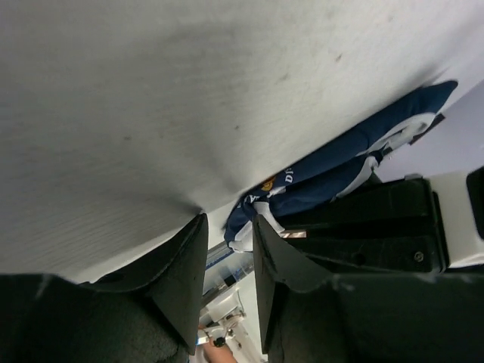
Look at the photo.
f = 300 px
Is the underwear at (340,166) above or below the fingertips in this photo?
above
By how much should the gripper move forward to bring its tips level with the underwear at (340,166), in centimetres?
5.7 cm
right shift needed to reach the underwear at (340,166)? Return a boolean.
true
